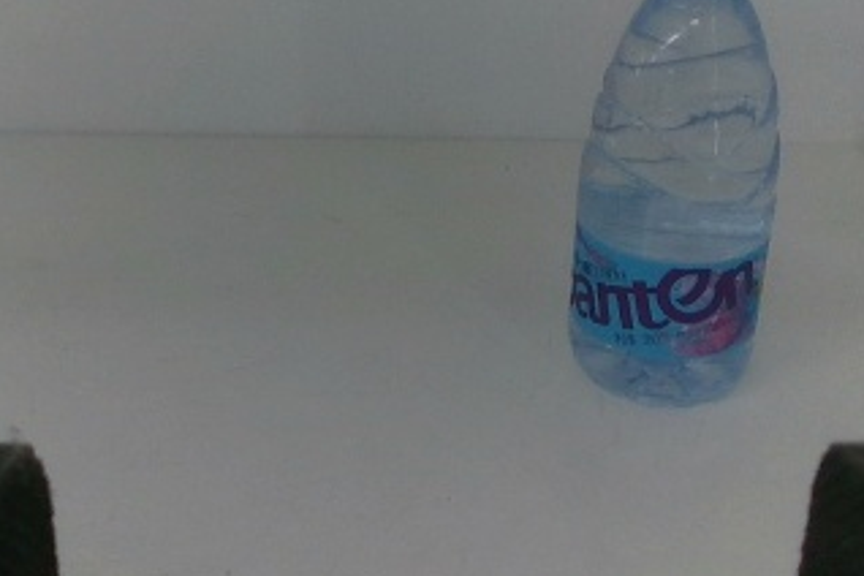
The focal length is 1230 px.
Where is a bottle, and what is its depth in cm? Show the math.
Pixel: (680, 156)
Edge pixels: (585, 147), (777, 170)
Apparent size = √((777 − 585)² + (170 − 147)²) = 193 px
Physical size ≈ 6.4 cm
Distance from the camera = focal length × physical size ÷ apparent size = 1230 × 6.4 ÷ 193 = 40.8 cm
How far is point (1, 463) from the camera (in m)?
0.109
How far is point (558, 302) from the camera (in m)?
0.510
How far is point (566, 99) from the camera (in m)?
0.636
